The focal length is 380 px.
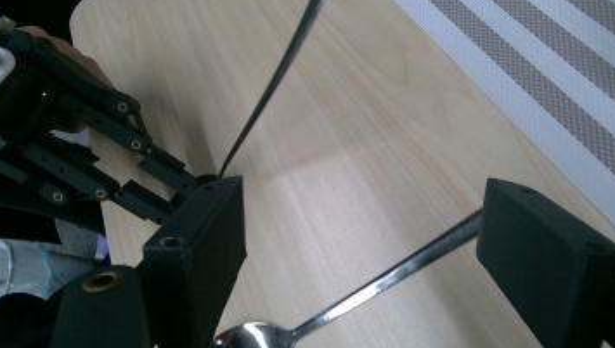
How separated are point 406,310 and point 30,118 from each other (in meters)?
0.219

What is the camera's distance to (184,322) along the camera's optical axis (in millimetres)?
70

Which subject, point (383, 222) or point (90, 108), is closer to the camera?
point (383, 222)

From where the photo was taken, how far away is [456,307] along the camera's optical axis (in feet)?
0.542

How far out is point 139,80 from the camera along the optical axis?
0.330 meters

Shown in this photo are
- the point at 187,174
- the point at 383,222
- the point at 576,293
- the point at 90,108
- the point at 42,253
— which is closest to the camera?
the point at 576,293

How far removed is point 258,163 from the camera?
24.2 centimetres

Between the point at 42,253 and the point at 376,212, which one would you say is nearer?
the point at 376,212

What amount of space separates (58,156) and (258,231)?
120 mm

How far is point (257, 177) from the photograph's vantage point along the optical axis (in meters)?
0.239

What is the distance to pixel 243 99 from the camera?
266 mm

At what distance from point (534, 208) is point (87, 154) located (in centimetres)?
25.0

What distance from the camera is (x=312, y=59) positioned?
24.8cm

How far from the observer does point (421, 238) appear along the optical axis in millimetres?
181

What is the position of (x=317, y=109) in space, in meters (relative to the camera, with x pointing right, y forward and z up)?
(0.007, 0.233, 0.040)

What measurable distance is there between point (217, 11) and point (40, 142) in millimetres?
168

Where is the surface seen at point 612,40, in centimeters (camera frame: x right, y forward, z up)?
(14.2, 16.8, 6.2)

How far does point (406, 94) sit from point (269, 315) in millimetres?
144

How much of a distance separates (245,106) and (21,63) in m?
0.123

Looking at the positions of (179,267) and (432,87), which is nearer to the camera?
(179,267)

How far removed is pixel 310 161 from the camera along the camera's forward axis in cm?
22.4

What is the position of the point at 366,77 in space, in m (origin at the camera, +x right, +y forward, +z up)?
(0.036, 0.224, 0.058)

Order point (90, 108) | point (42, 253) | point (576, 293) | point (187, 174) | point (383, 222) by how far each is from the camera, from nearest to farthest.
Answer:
point (576, 293), point (383, 222), point (90, 108), point (187, 174), point (42, 253)
